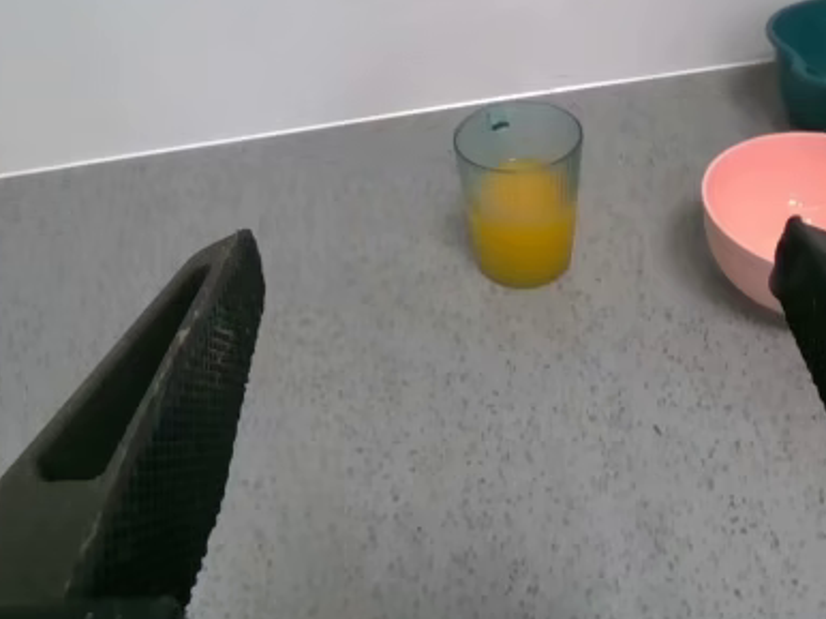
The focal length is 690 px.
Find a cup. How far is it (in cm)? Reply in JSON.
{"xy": [518, 193], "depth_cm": 43.6}
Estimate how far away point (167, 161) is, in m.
0.677
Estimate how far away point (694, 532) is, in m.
0.358
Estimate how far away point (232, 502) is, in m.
0.399
